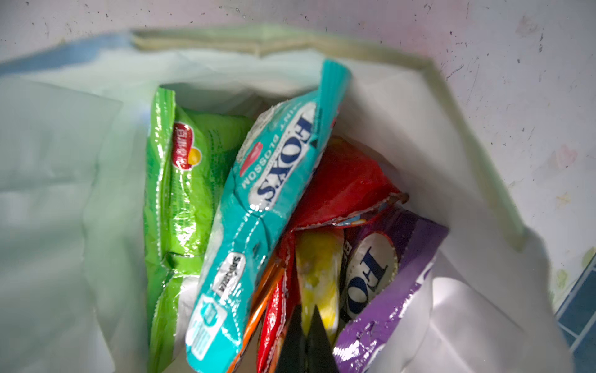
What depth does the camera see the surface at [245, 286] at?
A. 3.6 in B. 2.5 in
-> A
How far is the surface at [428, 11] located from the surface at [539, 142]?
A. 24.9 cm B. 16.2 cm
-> A
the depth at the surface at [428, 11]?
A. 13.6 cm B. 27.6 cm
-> B
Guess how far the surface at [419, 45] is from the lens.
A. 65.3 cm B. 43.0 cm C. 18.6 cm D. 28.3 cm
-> D
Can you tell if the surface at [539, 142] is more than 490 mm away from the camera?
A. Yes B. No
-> B
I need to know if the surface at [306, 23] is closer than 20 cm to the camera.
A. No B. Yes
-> A
